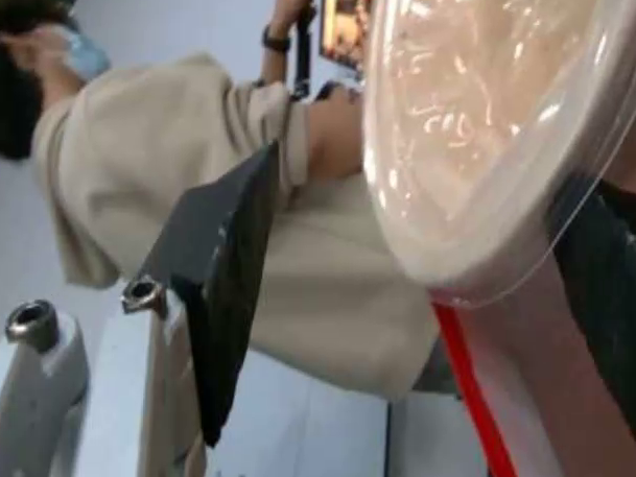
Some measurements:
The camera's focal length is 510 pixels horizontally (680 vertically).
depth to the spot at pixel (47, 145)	83.3 cm.
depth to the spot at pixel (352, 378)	78.7 cm.
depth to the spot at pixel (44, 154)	83.4 cm.
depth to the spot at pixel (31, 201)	296.9 cm.
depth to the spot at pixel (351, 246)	73.2 cm.
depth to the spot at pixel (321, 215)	75.1 cm.
